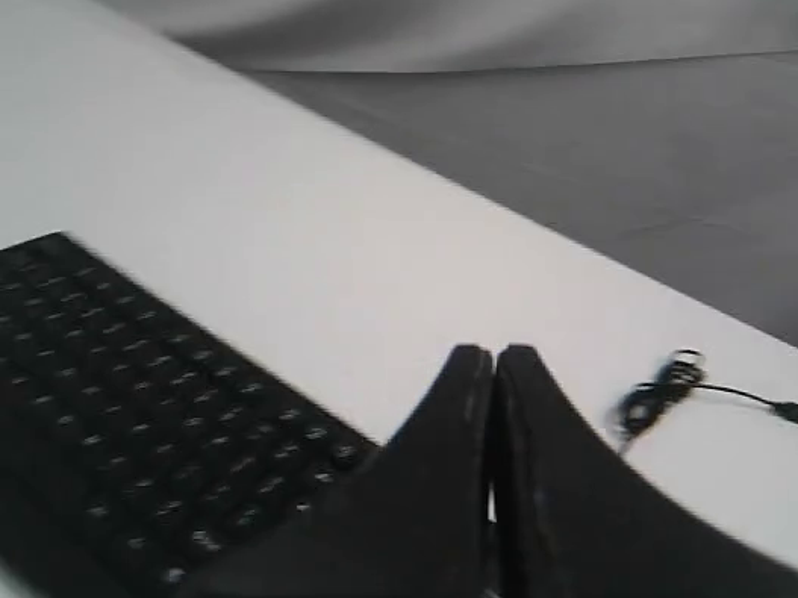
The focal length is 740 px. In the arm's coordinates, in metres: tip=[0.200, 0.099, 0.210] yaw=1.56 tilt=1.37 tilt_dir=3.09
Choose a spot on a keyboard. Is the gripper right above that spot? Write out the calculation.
Keyboard: at (138, 412)
Spot straight below the gripper: below the image
Offset right in the image ~ -0.123 m
Offset up in the image ~ 0.186 m
Image right, in the arm's axes = (cos(yaw), sin(yaw)) = (cos(1.56), sin(1.56)) = (0.011, 1.000)
Image up, in the arm's axes = (-sin(yaw), cos(yaw)) = (-1.000, 0.011)
Move = offset right * image right + offset up * image up = -0.123 * (0.011, 1.000) + 0.186 * (-1.000, 0.011) = (-0.187, -0.121) m
Goal = tip + move = (0.200, 0.099) + (-0.187, -0.121) = (0.013, -0.022) m
Length of the move = sqrt((-0.187)**2 + (-0.121)**2) = 0.223 m
Lined up (within 0.02 m)? 0.223 >= 0.02, so no
